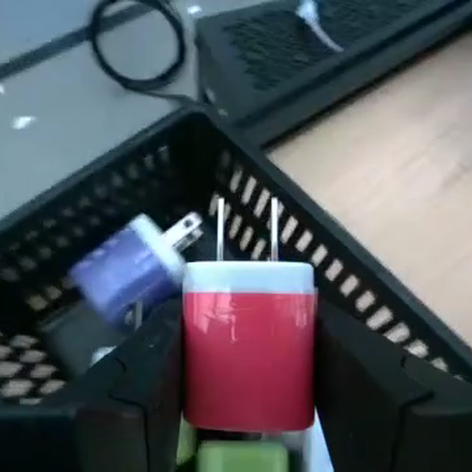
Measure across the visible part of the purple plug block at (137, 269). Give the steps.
True size ≈ 5.3 cm
Opposite edges: (90, 306), (200, 221)
Size in the image = sqrt((200 - 90)^2 + (306 - 221)^2) = 139 px
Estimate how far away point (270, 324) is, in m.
0.082
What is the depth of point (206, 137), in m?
0.153
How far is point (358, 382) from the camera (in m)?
0.073
